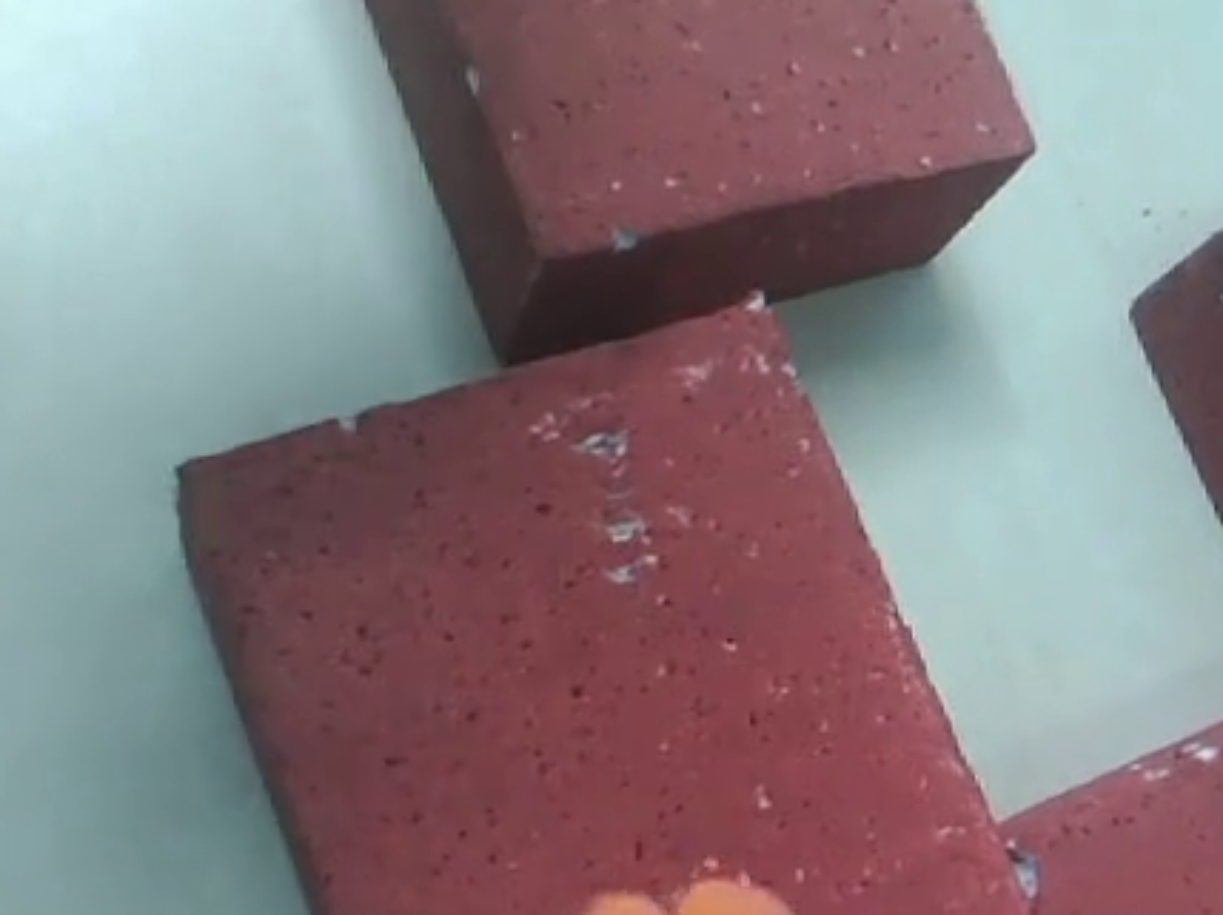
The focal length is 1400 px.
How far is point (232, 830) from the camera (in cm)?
27.3
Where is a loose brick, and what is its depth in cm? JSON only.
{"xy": [691, 129], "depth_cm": 28.3}
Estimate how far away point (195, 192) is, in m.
0.304
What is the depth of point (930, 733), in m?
0.269
